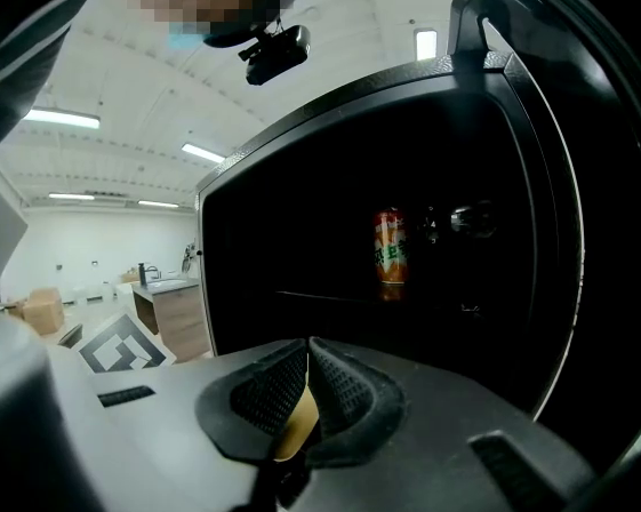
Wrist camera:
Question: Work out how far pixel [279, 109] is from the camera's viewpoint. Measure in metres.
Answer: 2.046

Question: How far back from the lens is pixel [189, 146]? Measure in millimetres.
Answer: 2004

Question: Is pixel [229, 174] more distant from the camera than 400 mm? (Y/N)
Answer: N

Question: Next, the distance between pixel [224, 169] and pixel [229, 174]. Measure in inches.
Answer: 0.6

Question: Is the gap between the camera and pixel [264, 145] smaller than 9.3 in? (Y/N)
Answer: Y

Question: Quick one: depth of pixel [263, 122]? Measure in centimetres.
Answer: 228.2

